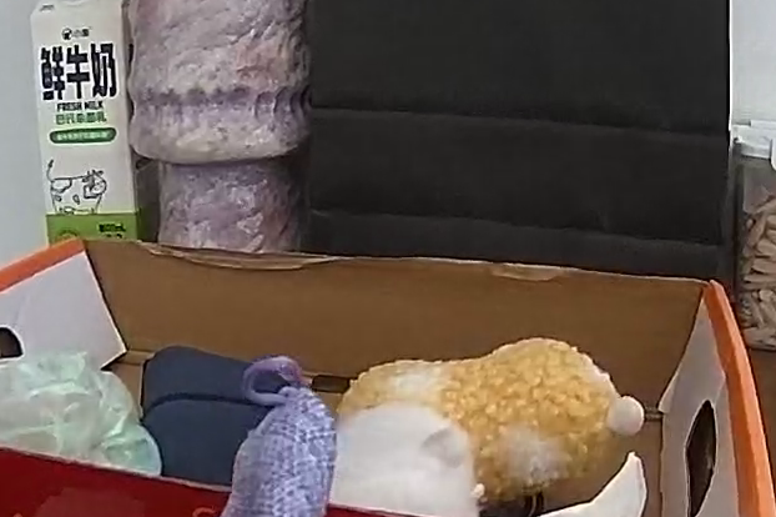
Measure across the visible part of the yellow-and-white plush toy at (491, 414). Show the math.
Real size ≈ 5.0 cm
Edge pixels: (482, 357), (506, 501)
Size in pixels = √((506 - 482)² + (501 - 357)²) = 146 px
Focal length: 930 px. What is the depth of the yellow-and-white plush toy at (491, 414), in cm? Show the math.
Depth = focal length × real size / size in pixels = 930 × 5.0 / 146 = 31.8 cm
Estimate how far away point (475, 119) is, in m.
0.52
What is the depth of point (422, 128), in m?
0.54
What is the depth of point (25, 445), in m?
0.27
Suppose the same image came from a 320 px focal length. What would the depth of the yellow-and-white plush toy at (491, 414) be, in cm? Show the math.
Depth = focal length × real size / size in pixels = 320 × 5.0 / 146 = 11.0 cm
